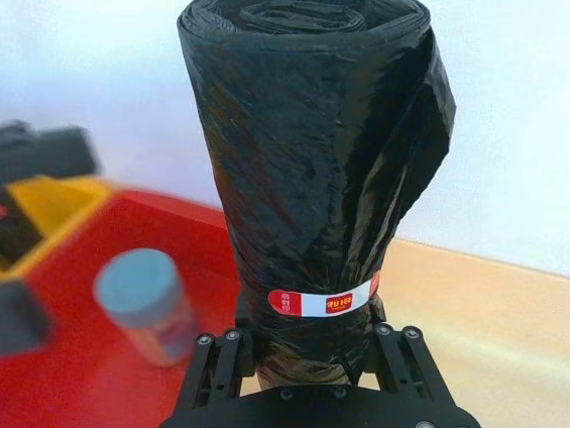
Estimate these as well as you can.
Pick the nearer of the garbage bag at (x=316, y=155) and pixel (x=566, y=287). Reply in plain English.
Depth-wise, of the garbage bag at (x=316, y=155) and pixel (x=566, y=287), the nearer is the garbage bag at (x=316, y=155).

Let me know the depth of pixel (x=527, y=196). Answer in cm. Reply in plain English.
Measured from the camera, pixel (x=527, y=196) is 20.0 centimeters away.

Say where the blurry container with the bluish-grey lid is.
It is in the red bin or tray on the left.

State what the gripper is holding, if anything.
The gripper is holding a roll of black plastic bags with a red and white paper band.

I'd like the distance from the camera to pixel (x=501, y=417). Answer in cm. Reply in plain English.
The scene depth at pixel (x=501, y=417) is 25.0 centimeters.

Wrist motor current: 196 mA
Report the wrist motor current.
The wrist motor current is 196 mA.

Could you estimate how far pixel (x=462, y=386) is from the camera? Answer in cm. Reply in plain English.
Along the camera's viewing axis, pixel (x=462, y=386) is 26.4 centimeters out.

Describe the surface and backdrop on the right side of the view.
A pale beige surface against a whitish wall

